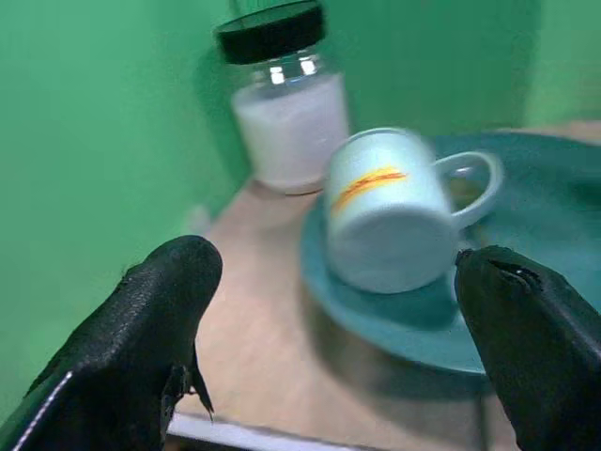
1. What is the distance between the mug located at <389, 211> and the surface at <440, 296>, measured point to point?
6.6 centimetres.
2. How far from the camera would you say the mug located at <389, 211> is?
18.7 centimetres.
3. In three-dimensional space, how far apart are the surface at <89, 48> and the surface at <411, 314>?
26.0 centimetres.
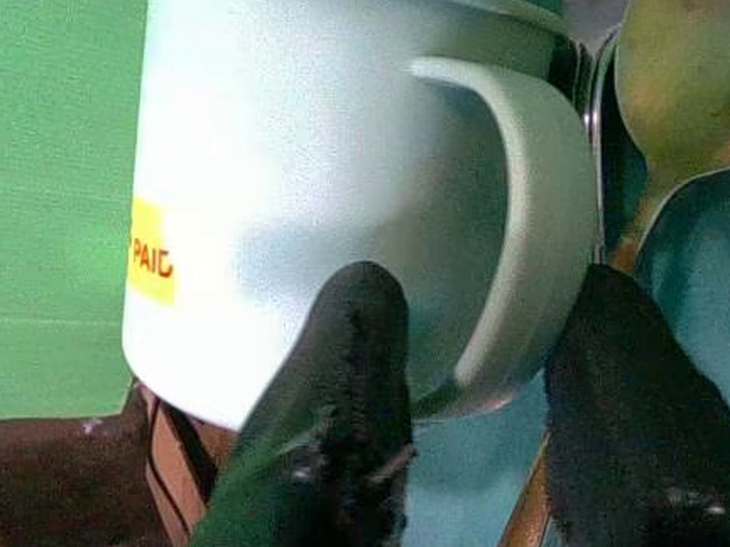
4. What is the distance between the surface at <205, 59> and the surface at <501, 394>, measured point to point?
7.2 centimetres.
5. How far from the camera would you say the surface at <394, 146> is?
11.2 centimetres.
6. In three-dimensional space, how far apart are the surface at <435, 211> and the surface at <666, 56>?
4.4 centimetres.
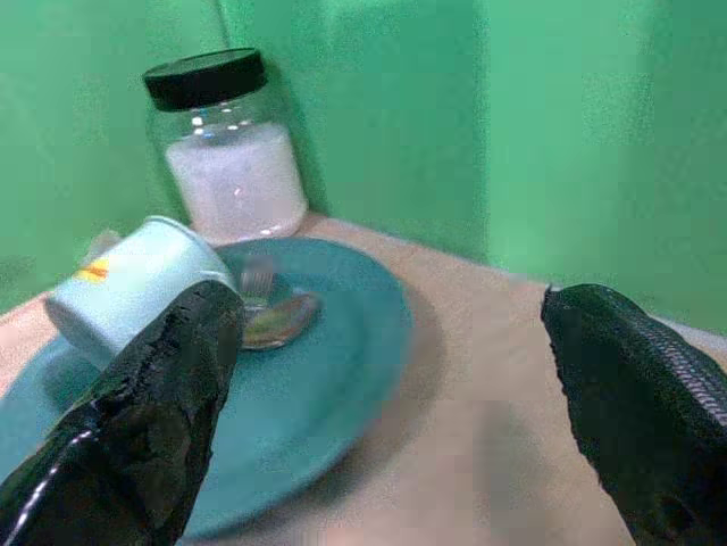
7. What is the distance between the spoon located at <277, 321> and the surface at <369, 149>, measured point to point?
14.5 centimetres.
8. How far from the camera would you say the surface at <123, 383> is?
6.4 centimetres.
9. In three-dimensional space, how far apart are the surface at <264, 263> and the fork located at <259, 274>?
1.2 centimetres.
